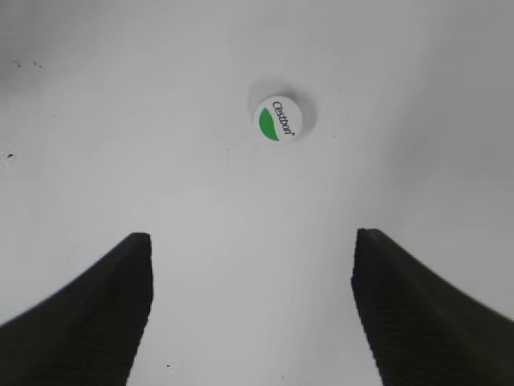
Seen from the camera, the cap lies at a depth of 226 mm.
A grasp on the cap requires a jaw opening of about 26 mm.
